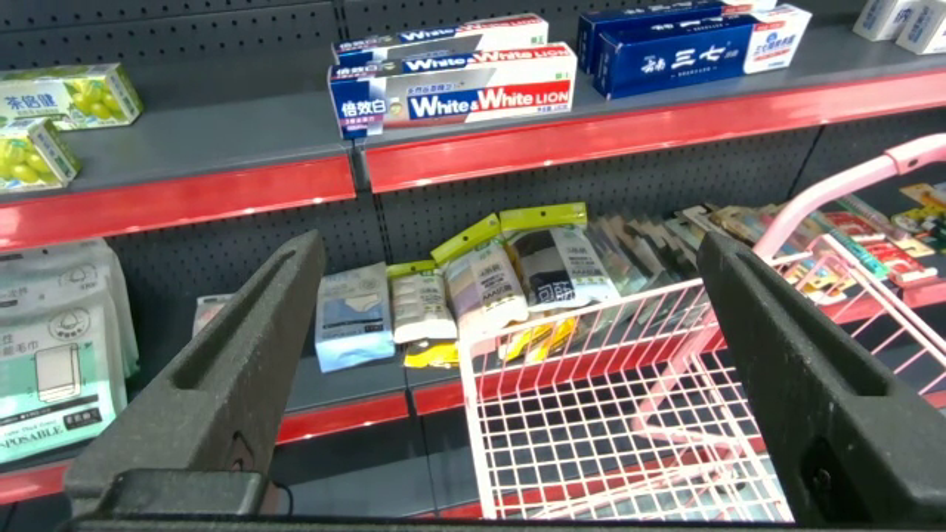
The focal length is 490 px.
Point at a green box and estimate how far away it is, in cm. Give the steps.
Position in the image: (83, 95)
Endpoints: (69, 67), (72, 129)
Span in pixels = √((72 - 69)² + (129 - 67)²) = 62 px
Physical span ≈ 6.0 cm
Depth = focal length × physical span / span in pixels = 490 × 6.0 / 62 = 47.4 cm
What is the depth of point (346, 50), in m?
0.48
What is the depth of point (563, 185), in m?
0.92
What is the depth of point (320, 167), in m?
0.44
